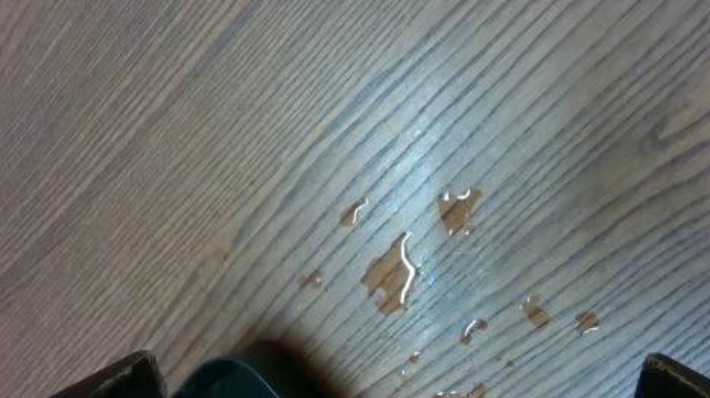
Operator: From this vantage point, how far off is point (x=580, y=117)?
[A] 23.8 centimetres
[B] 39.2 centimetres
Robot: A
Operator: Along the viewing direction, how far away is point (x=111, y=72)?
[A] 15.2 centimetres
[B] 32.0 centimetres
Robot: B
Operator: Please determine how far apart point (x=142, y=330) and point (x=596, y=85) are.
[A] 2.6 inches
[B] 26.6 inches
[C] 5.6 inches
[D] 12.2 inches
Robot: D
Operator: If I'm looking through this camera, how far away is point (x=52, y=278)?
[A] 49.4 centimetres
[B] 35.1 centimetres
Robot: B
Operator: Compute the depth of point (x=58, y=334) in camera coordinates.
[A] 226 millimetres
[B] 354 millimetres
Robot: B
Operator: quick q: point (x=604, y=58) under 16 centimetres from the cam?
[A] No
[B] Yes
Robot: A
